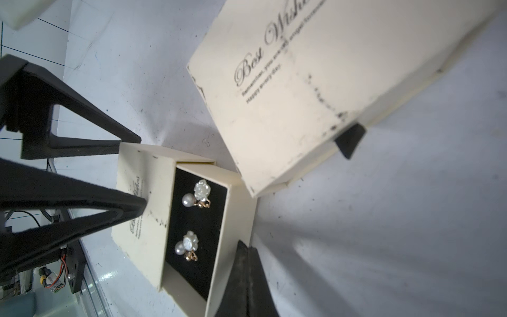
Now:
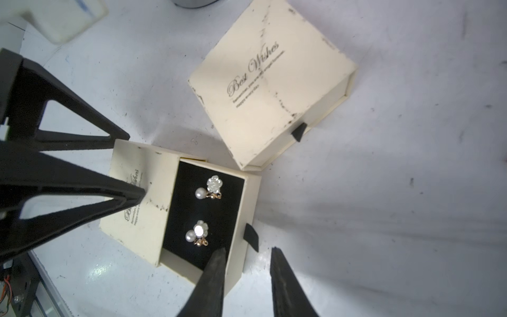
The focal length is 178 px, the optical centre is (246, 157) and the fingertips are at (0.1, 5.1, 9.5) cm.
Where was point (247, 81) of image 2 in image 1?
[262, 61]
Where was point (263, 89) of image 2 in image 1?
[288, 71]
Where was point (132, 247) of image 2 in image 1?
[137, 264]
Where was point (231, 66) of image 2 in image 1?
[241, 38]
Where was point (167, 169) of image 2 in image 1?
[164, 176]
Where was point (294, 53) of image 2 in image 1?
[343, 0]
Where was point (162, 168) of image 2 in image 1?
[160, 175]
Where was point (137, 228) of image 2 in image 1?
[141, 243]
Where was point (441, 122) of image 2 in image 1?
out of view
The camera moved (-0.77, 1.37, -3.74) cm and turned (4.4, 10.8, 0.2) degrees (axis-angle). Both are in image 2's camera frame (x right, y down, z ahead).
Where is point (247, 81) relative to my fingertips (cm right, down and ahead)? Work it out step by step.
In image 1: (262, 61)
Lens distortion: small
Corrected for the turn = (262, 61) rotated by (-4.4, -10.8, -0.2) degrees = (228, 78)
Shift in x = 228 − 247 = -19 px
Pixels from centre = 228 − 246 = -18 px
Depth = (focal length × move right − pixels from centre × move ahead) ÷ shift = (178 × (-0.77) − (-18) × (-3.74)) ÷ (-19) = (-137.06 − 67.32) ÷ (-19) = -204.38 ÷ (-19) = 10.8 cm
Right of the camera ≈ 0.1 cm
Down from the camera ≈ -4.3 cm
From the fingertips = (right, down, depth) − fingertips = (0.1, -4.3, 10.8) − (0.1, 5.1, 9.5) = (0.0, -9.4, 1.3) cm
Between the fingers? no
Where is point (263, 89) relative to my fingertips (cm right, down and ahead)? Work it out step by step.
In image 1: (288, 71)
Lens distortion: small
Corrected for the turn = (288, 71) rotated by (-4.4, -10.8, -0.2) degrees = (253, 89)
Shift in x = 253 − 263 = -10 px
Pixels from centre = 253 − 246 = 7 px
Depth = (focal length × move right − pixels from centre × move ahead) ÷ shift = (178 × (-0.77) − 7 × (-3.74)) ÷ (-10) = (-137.06 − (-26.18)) ÷ (-10) = -110.88 ÷ (-10) = 11.1 cm
Right of the camera ≈ 1.1 cm
Down from the camera ≈ -4.0 cm
From the fingertips = (right, down, depth) − fingertips = (1.1, -4.0, 11.1) − (0.1, 5.1, 9.5) = (1.0, -9.1, 1.6) cm
Between the fingers? no
